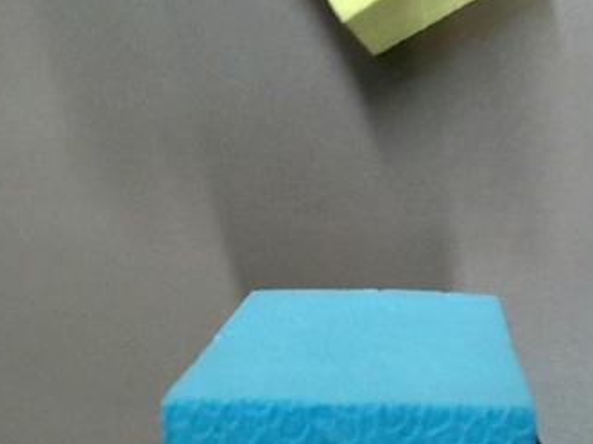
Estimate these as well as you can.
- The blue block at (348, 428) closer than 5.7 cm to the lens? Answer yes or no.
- No.
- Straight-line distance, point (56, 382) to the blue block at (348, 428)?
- Somewhere around 16.0 cm.
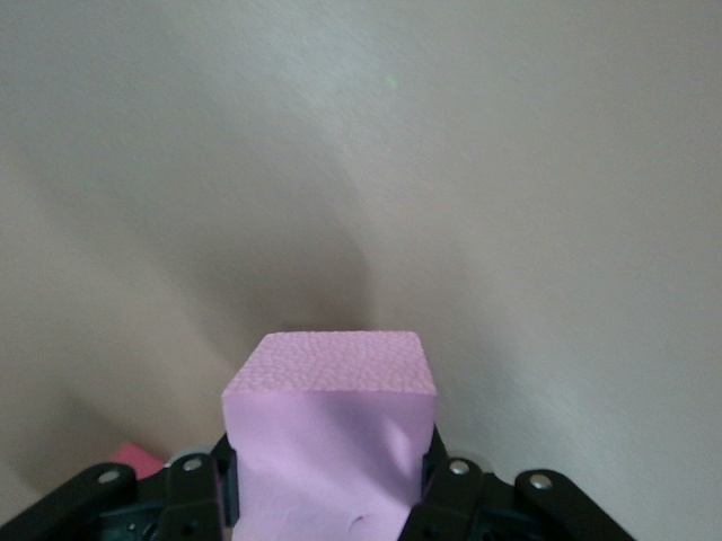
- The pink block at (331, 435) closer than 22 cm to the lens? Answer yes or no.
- Yes.
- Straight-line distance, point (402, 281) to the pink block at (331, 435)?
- Somewhere around 10.3 cm.
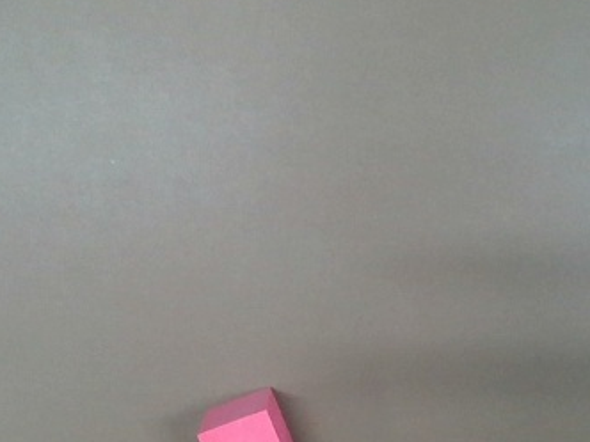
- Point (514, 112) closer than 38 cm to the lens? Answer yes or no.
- No.
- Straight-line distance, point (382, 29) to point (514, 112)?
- Somewhere around 12.4 cm.
